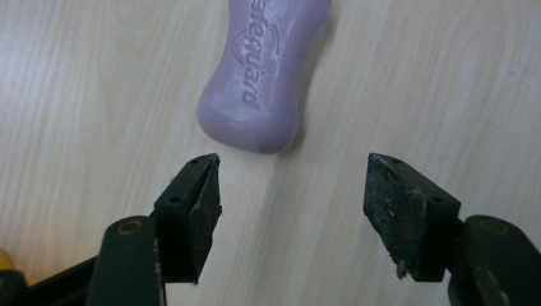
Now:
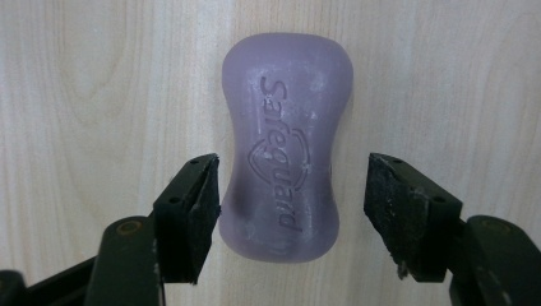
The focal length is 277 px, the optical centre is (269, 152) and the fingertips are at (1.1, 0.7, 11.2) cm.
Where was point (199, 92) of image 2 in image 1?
[211, 11]
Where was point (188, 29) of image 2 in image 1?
out of view
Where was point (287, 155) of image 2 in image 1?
[261, 44]
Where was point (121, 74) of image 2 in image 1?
out of view
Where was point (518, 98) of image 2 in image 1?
[478, 62]
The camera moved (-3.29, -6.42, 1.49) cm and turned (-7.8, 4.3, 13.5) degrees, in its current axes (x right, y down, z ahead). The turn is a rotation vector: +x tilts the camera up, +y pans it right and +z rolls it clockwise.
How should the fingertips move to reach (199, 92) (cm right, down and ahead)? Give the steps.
In image 1: (211, 11)
Lens distortion: small
With the camera's turn undone = (211, 11) rotated by (7.8, -4.3, -13.5) degrees = (144, -22)
Disparity in y = -22 - 92 = -114 px
Pixels from centre = -22 - 152 = -174 px
Depth = (focal length * move down - pixels from centre * move ahead) / disparity = (277 * (-6.42) - (-174) * 1.49) / (-114) = (-1778.34 - (-259.26)) / (-114) = -1519.08 / (-114) = 13.3 cm
Right of the camera = (x - centre x) * depth / focal length = (199 - 269) * 13.3 / 277 = -3.4 cm
Down from the camera = (y - centre y) * depth / focal length = (92 - 152) * 13.3 / 277 = -2.9 cm
Offset = (right, down, depth) - fingertips = (-3.4, -2.9, 13.3) - (1.1, 0.7, 11.2) = (-4.5, -3.6, 2.1) cm
Between the fingers? no
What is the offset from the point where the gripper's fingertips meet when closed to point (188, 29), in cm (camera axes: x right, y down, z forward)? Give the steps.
In image 1: out of view, so can't triangulate
Estimated depth ~ 12.6 cm
Right of the camera = (x - centre x) * depth / focal length = (188 - 269) * 12.6 / 277 = -3.7 cm
Down from the camera = (y - centre y) * depth / focal length = (29 - 152) * 12.6 / 277 = -5.6 cm
Offset = (right, down, depth) - fingertips = (-3.7, -5.6, 12.6) - (1.1, 0.7, 11.2) = (-4.8, -6.3, 1.4) cm
Between the fingers? no
